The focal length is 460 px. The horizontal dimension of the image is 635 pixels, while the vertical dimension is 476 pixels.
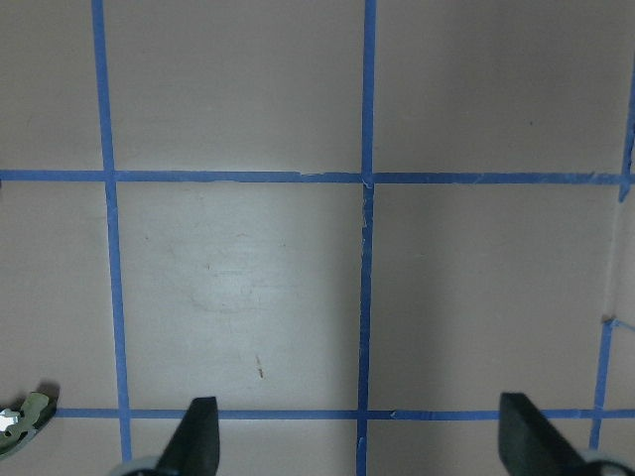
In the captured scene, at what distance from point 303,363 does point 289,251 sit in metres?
0.115

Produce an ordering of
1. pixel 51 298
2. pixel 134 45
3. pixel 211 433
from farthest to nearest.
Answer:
pixel 51 298
pixel 134 45
pixel 211 433

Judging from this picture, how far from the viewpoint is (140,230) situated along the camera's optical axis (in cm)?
43.7

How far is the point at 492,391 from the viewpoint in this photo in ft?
1.530

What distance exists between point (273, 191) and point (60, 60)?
0.730ft

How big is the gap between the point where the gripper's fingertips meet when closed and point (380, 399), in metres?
0.328

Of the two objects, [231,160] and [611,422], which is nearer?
[231,160]

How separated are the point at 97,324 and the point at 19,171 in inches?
6.36

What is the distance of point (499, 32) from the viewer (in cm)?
41.0

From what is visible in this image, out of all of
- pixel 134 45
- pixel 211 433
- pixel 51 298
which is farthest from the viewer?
pixel 51 298

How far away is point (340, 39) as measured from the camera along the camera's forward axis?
0.410 m

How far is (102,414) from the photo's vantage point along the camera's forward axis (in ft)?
1.534

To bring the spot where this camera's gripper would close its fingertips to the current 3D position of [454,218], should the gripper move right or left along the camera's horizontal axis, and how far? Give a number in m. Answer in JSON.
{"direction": "right", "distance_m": 0.116}

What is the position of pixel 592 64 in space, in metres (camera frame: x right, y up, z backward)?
(0.246, 0.158, -0.414)

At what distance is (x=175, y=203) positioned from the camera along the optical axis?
0.433 m

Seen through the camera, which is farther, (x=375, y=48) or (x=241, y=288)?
(x=241, y=288)

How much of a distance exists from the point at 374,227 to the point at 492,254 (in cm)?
11.7

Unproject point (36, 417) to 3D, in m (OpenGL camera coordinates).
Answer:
(-0.274, -0.172, -0.442)

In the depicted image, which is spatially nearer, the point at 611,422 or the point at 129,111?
the point at 129,111

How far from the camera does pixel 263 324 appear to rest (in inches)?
17.85

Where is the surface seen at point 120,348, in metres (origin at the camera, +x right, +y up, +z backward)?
(-0.198, -0.108, -0.456)

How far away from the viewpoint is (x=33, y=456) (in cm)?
47.5

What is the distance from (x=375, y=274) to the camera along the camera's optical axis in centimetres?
44.6

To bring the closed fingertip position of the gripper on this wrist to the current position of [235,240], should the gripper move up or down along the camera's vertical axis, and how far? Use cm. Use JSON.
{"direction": "up", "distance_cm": 5.7}

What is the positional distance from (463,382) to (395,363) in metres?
0.073

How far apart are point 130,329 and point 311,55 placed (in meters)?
0.313

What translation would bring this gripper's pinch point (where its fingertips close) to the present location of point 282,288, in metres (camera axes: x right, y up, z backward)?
(-0.049, 0.011, -0.287)
